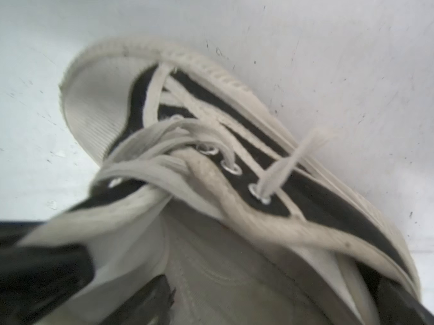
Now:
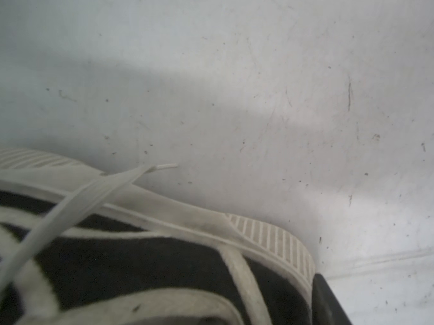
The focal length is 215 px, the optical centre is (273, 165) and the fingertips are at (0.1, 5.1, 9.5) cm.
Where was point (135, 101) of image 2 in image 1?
[278, 66]
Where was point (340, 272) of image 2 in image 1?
[422, 248]
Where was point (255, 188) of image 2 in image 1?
[363, 158]
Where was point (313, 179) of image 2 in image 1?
[417, 158]
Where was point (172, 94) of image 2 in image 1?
[311, 64]
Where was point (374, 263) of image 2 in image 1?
out of view
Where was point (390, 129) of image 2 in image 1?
out of view
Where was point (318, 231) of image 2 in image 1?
[410, 206]
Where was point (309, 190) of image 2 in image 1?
[411, 167]
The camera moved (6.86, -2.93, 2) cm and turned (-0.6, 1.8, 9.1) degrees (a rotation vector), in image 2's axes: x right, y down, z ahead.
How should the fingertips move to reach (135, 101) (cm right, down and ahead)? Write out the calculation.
Same point in image 1: (278, 66)
Lens distortion: small
Without the rotation = (278, 66) rotated by (0.6, -1.8, -9.1) degrees = (255, 64)
Shift in x = 255 − 135 = 120 px
Pixels from centre = 255 − 273 = -18 px
Depth = (focal length × move right − pixels from centre × move ahead) / shift = (215 × 6.86 − (-18) × 2) / 120 = (1474.9 − (-36)) / 120 = 1510.9 / 120 = 12.6 cm
Right of the camera ≈ -8.1 cm
Down from the camera ≈ -3.5 cm
From the fingertips = (right, down, depth) − fingertips = (-8.1, -3.5, 12.6) − (0.1, 5.1, 9.5) = (-8.2, -8.6, 3.1) cm
Between the fingers? no
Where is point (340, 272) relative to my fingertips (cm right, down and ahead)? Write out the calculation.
Same point in image 1: (422, 248)
Lens distortion: small
Without the rotation = (422, 248) rotated by (0.6, -1.8, -9.1) degrees = (422, 220)
Shift in x = 422 − 340 = 82 px
Pixels from centre = 422 − 273 = 149 px
Depth = (focal length × move right − pixels from centre × move ahead) / shift = (215 × 6.86 − 149 × 2) / 82 = (1474.9 − 298) / 82 = 1176.9 / 82 = 14.4 cm
Right of the camera ≈ 4.5 cm
Down from the camera ≈ 6.7 cm
From the fingertips = (right, down, depth) − fingertips = (4.5, 6.7, 14.4) − (0.1, 5.1, 9.5) = (4.4, 1.6, 4.9) cm
Between the fingers? no
